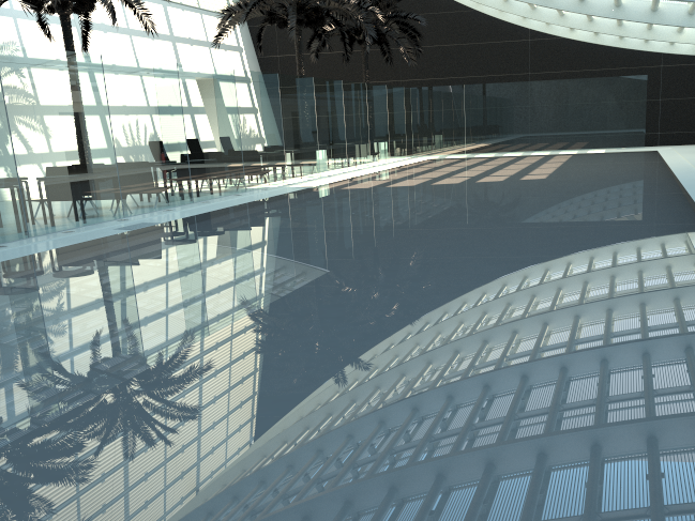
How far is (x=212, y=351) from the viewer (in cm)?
649

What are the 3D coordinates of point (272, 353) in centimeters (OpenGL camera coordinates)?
(-50, -62, -632)

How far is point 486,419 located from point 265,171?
64.3ft

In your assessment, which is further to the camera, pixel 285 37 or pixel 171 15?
pixel 285 37

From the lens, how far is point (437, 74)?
4049 centimetres

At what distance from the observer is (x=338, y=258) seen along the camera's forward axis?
10.8 m

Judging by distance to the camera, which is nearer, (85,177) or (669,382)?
(669,382)

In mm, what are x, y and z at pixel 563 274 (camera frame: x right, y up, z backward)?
(2041, -122, -8869)

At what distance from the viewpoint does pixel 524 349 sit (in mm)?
6012

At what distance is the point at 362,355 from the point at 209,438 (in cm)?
173

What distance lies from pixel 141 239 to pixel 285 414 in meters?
9.52

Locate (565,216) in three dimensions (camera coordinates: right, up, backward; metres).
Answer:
(3.23, 0.65, -14.03)

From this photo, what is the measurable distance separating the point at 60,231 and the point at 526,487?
503 inches

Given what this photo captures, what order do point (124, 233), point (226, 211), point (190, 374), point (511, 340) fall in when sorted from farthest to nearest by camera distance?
point (226, 211) → point (124, 233) → point (511, 340) → point (190, 374)

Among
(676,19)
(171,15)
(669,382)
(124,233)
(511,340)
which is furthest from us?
(171,15)

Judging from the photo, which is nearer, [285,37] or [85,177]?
[85,177]

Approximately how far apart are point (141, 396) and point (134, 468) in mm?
1254

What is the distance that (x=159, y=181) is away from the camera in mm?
18506

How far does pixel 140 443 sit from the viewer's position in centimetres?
456

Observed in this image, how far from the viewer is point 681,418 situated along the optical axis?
4400 mm

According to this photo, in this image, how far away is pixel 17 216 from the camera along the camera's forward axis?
46.8 ft

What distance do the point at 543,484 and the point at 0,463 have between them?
8.28 feet

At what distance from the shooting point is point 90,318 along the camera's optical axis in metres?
7.99
